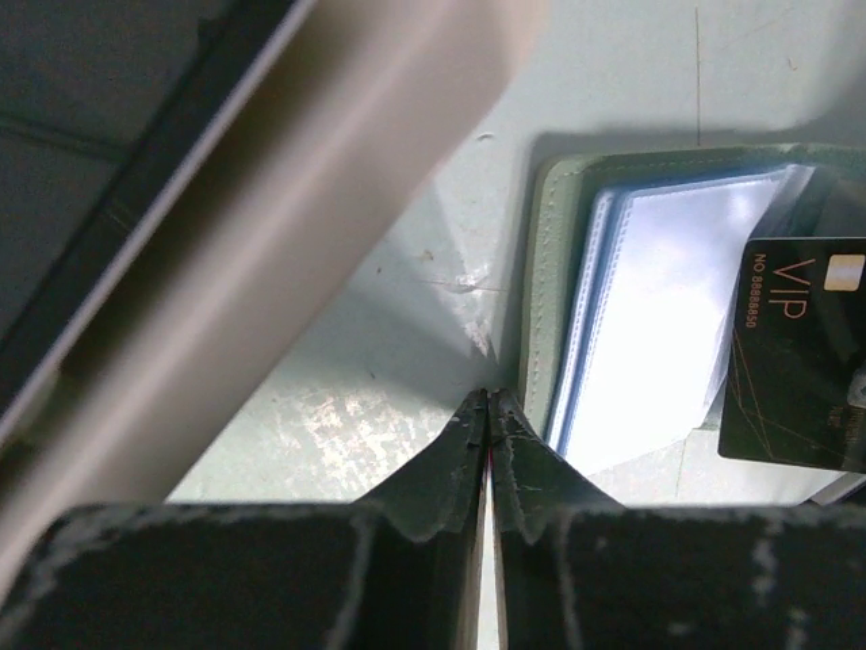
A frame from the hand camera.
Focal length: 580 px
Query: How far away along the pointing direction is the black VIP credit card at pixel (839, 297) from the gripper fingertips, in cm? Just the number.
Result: 2.8
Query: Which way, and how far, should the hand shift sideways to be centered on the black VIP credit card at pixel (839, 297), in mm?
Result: 99 to the right
